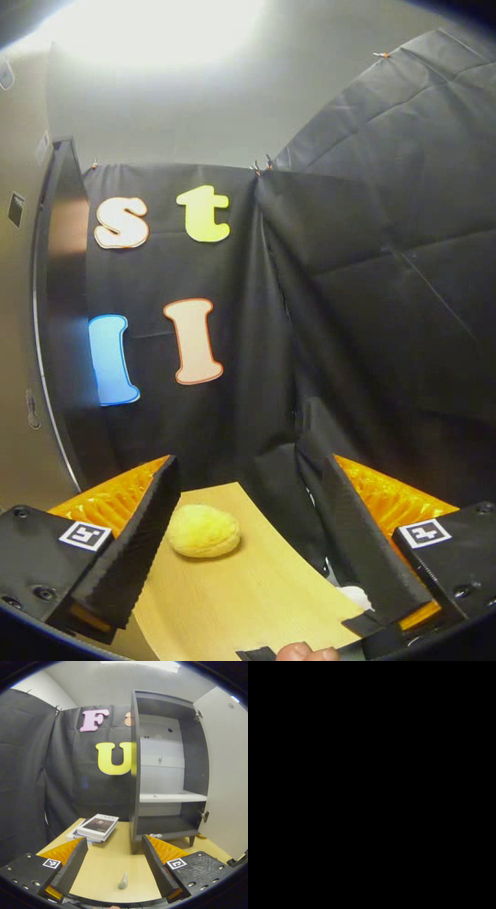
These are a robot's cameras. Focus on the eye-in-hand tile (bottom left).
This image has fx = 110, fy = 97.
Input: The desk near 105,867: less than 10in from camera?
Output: No
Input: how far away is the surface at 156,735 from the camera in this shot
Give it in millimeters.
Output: 704
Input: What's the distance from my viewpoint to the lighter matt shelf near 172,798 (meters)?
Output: 0.455
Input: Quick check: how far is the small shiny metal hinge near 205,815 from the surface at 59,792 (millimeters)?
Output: 1091
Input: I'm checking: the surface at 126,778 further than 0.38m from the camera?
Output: Yes
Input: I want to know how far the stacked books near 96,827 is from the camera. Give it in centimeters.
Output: 57.1
